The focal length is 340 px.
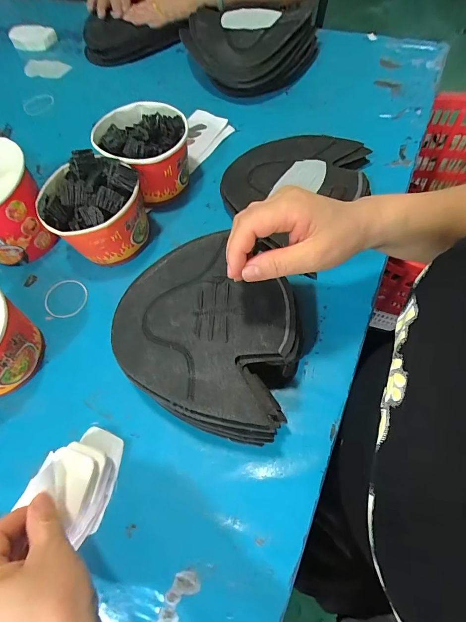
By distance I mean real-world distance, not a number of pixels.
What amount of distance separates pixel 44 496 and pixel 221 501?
0.150 meters

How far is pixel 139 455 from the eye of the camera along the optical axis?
1.108ft

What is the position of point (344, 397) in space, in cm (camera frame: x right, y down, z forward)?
(11.4, 8.8, 34.4)

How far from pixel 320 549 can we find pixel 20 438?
34.5cm

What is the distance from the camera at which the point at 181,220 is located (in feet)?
1.524

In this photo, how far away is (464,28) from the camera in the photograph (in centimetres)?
134.6

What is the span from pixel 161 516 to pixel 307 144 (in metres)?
0.475

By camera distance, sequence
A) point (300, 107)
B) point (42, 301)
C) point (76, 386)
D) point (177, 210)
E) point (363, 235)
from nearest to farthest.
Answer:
1. point (363, 235)
2. point (76, 386)
3. point (42, 301)
4. point (177, 210)
5. point (300, 107)

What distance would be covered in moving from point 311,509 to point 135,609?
0.560 feet

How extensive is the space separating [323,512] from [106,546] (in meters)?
0.224

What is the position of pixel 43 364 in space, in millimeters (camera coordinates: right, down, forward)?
(-217, 62, 386)

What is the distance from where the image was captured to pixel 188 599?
28.3 cm

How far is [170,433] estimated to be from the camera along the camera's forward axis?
34.1 cm

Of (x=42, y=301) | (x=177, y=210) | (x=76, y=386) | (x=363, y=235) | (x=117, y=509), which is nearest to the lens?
(x=363, y=235)

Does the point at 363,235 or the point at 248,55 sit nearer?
the point at 363,235

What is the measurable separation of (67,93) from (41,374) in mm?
544

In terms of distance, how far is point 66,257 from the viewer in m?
0.447

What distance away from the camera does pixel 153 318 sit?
1.110ft

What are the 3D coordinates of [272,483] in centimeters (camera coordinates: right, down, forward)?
(3.8, 16.3, 31.8)

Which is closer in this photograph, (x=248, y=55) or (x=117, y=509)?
(x=117, y=509)

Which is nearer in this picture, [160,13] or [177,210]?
[177,210]

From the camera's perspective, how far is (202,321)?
325mm

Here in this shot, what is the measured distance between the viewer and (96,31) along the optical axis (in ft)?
2.076
